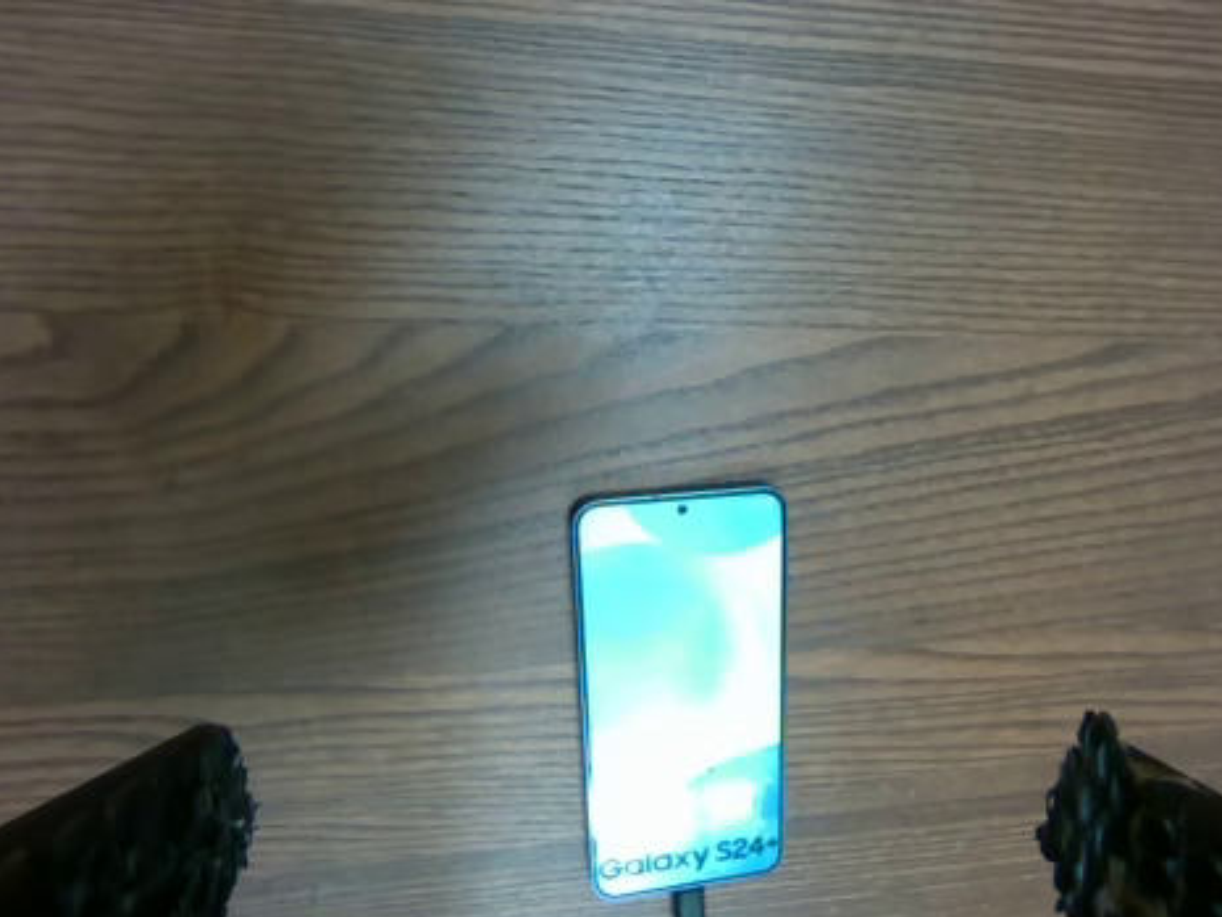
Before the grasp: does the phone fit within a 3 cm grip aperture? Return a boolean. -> false
